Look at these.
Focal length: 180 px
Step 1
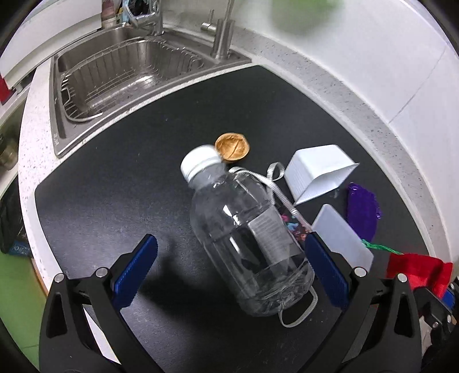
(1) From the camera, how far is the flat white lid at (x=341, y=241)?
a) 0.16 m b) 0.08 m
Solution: a)
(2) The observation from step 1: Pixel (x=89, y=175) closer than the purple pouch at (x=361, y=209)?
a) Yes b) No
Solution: a)
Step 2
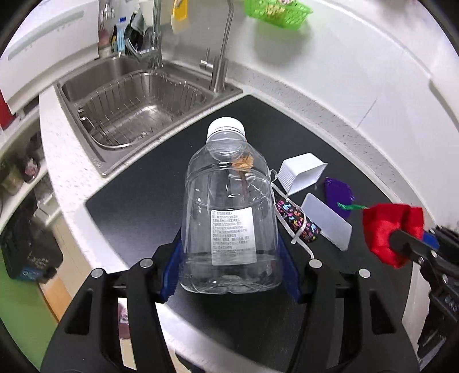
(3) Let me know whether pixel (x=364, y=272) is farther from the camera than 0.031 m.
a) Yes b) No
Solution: a)
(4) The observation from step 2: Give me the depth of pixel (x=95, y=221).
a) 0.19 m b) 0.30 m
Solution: a)
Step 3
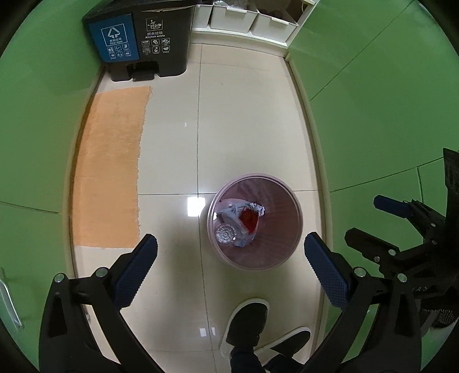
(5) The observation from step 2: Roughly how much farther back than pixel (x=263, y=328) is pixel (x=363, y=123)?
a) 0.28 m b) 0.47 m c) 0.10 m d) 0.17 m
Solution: d)
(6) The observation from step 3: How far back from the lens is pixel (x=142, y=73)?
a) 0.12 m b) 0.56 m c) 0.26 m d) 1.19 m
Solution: b)
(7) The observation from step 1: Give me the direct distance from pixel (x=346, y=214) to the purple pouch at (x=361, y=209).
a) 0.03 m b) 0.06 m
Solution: a)
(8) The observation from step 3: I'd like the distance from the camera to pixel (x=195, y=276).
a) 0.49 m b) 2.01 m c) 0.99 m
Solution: a)
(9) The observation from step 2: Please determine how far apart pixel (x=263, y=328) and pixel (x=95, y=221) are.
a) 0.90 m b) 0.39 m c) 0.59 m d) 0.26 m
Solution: d)
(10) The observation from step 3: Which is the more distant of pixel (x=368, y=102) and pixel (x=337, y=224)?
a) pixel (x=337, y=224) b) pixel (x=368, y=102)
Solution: a)
